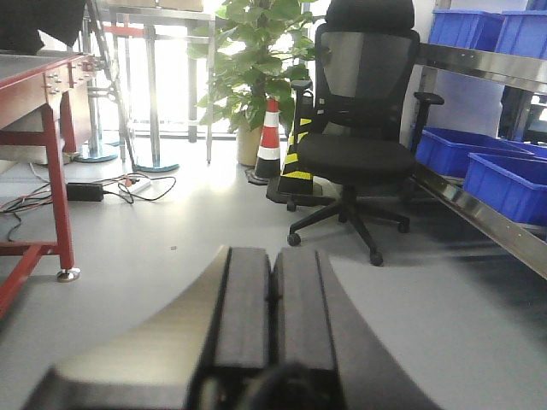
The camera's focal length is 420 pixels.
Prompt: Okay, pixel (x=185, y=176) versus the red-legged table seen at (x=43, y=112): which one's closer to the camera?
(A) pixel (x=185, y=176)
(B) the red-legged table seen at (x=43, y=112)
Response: B

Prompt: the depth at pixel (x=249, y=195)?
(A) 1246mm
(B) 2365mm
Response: B

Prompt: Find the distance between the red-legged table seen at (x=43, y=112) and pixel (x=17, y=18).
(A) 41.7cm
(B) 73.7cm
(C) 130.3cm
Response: A

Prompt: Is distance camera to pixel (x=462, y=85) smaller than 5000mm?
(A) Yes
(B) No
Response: A

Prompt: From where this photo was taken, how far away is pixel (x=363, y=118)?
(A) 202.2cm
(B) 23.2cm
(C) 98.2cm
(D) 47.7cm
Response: A

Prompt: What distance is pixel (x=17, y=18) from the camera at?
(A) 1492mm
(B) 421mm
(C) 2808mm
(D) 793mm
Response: A

